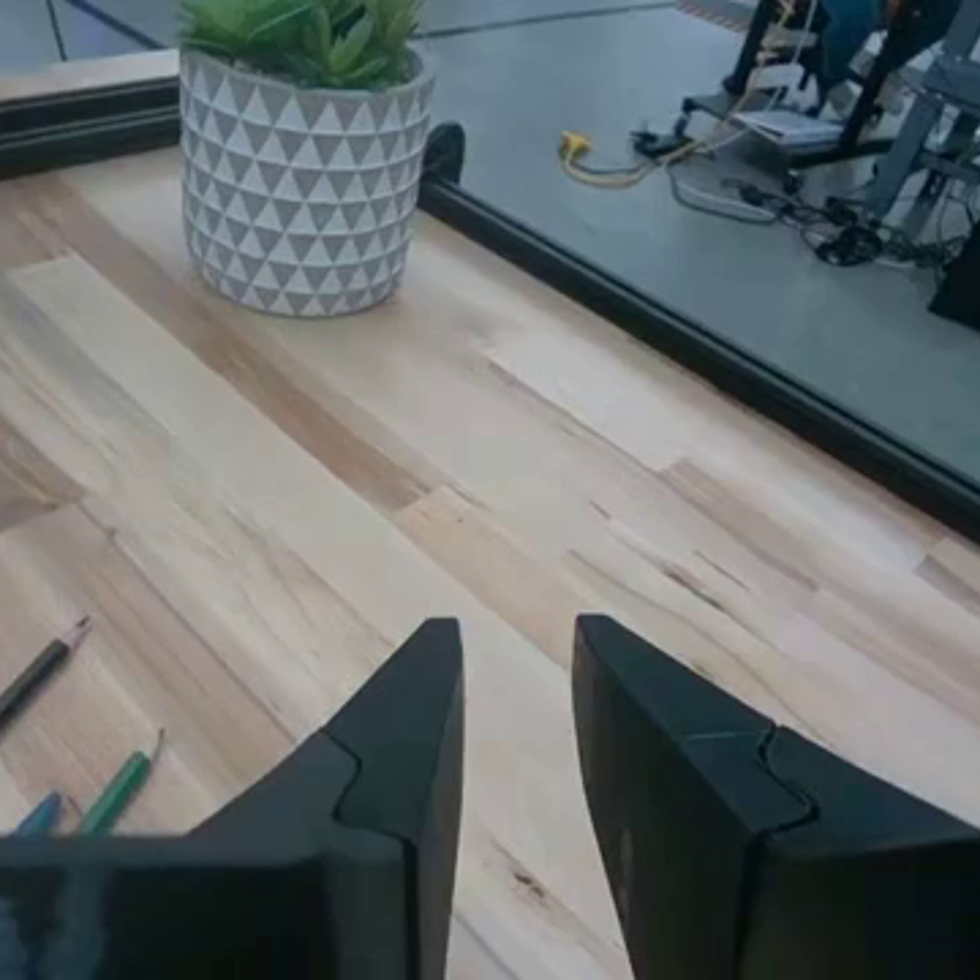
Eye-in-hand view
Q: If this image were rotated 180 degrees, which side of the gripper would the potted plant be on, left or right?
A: Right
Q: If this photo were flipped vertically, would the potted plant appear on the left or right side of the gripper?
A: Left
